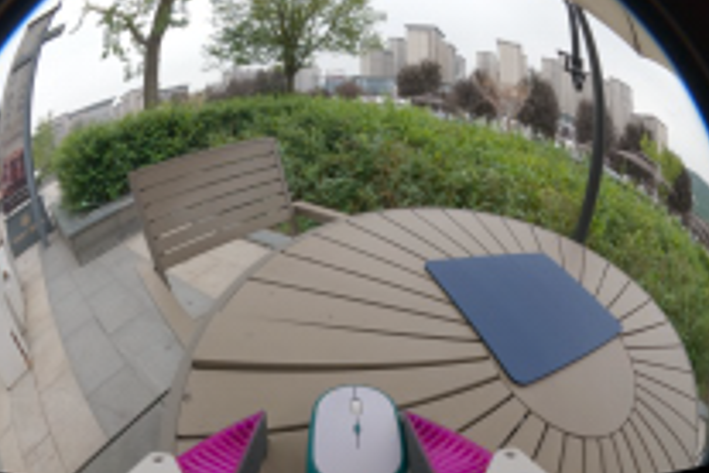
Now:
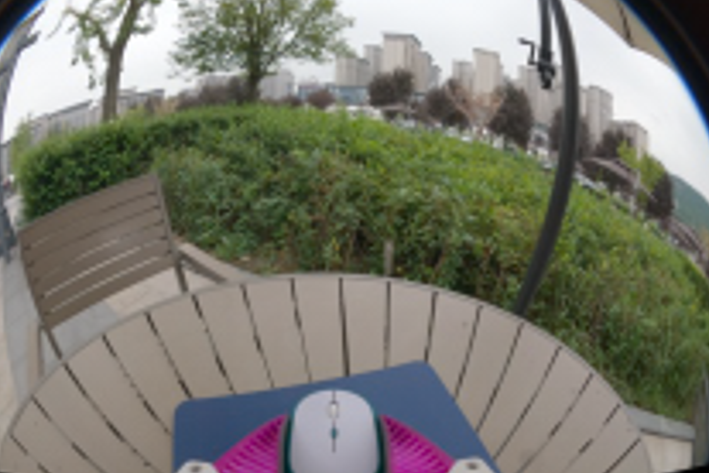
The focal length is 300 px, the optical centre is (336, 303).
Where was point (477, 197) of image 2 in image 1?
[524, 179]
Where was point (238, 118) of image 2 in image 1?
[288, 107]
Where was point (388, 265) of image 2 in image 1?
hidden
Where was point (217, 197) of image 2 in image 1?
hidden
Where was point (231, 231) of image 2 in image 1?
hidden
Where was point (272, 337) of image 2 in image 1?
[453, 237]
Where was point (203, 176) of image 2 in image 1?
hidden
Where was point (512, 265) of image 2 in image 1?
hidden
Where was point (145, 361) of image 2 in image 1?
[370, 246]
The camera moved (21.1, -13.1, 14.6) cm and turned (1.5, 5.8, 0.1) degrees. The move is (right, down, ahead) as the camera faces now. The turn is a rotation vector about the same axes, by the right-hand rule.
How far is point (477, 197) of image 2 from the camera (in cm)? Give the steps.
Match in image 1: (524, 179)
Lens distortion: too large to triangulate
Estimated depth: about 123.5 cm
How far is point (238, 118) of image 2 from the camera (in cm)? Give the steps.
Match in image 1: (288, 107)
Lens distortion: too large to triangulate
Estimated depth: about 255.7 cm
